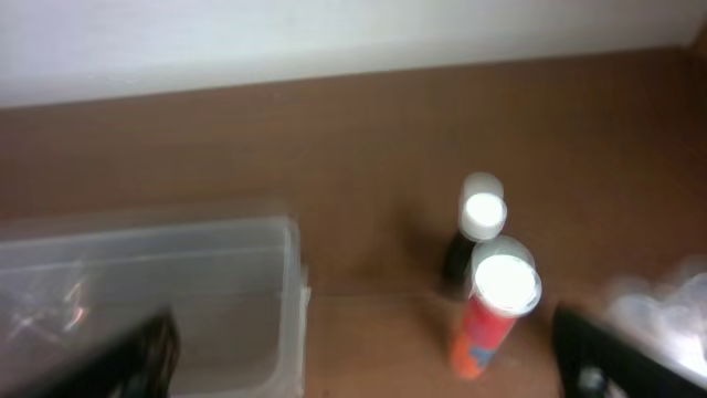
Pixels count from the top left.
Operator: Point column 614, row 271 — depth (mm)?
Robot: 332
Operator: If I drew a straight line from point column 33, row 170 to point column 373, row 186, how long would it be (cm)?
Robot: 48.9
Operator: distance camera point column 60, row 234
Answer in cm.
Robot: 42.1
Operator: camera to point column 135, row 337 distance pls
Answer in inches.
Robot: 2.9
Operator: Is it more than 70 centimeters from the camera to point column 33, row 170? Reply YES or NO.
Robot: NO
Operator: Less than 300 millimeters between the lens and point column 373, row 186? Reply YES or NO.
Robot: NO
